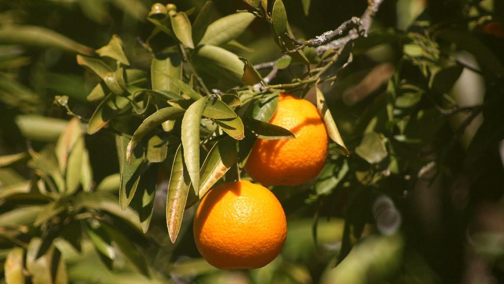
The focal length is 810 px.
Exceeds 50mm in width: the orange fruit at (240, 226)?
yes
Please, the length of the green leaf at (176, 195) in mm? Reply in plain English.
At full length, the green leaf at (176, 195) measures close to 72mm.
Camera distance of the green leaf at (176, 195) in mm? Reply in plain English.
The depth at the green leaf at (176, 195) is 606mm.
I want to know how far the twig at (325, 35) is from the green leaf at (176, 195). [mm] Reply in plain English.
The actual distance between the twig at (325, 35) and the green leaf at (176, 195) is close to 178mm.
